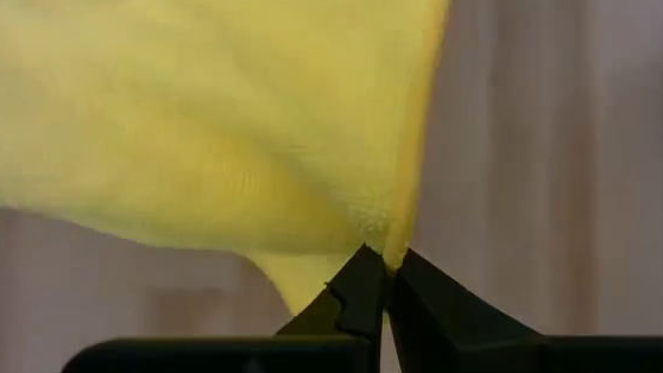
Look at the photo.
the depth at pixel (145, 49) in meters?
0.155 meters
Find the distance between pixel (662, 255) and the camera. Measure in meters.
0.240 meters
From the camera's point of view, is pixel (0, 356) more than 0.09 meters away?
Yep
